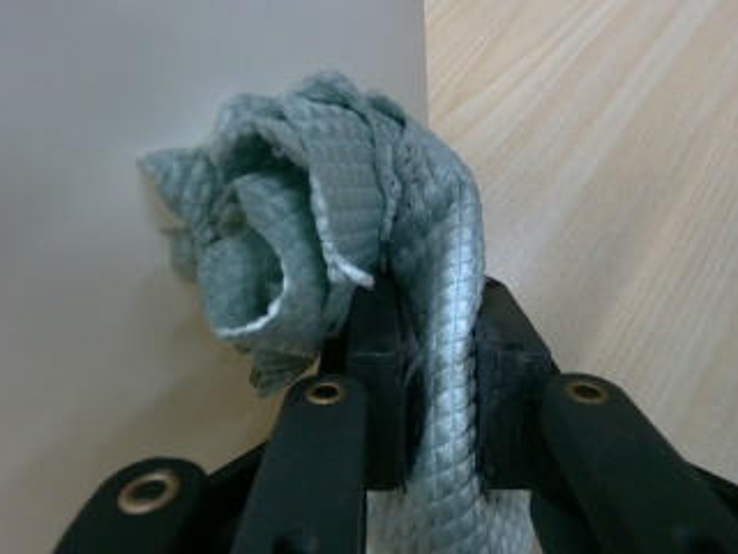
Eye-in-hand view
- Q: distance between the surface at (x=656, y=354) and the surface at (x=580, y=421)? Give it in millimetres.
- 96 mm
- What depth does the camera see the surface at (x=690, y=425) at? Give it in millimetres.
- 129 mm
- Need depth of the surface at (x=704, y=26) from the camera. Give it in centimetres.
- 20.1 cm
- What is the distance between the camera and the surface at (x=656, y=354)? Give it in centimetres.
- 14.0 cm
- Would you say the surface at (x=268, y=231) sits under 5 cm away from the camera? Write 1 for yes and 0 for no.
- 0
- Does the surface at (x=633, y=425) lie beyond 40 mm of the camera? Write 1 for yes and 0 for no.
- 1
